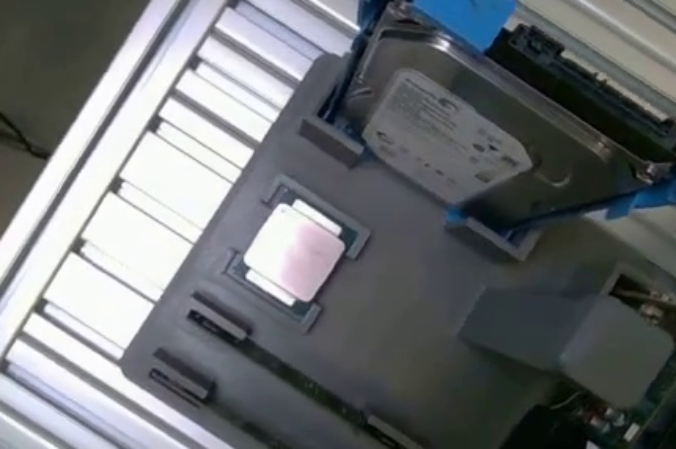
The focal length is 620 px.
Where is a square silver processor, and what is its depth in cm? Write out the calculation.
Location: (296, 248)
Edges: (269, 292), (319, 214)
Apparent size = √((319 - 269)² + (292 - 214)²) = 93 px
True size ≈ 4.8 cm
Depth = focal length · true size / apparent size = 620 · 4.8 / 93 = 32.0 cm
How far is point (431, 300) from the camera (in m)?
0.331
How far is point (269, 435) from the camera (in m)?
0.334
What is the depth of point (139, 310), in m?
0.344
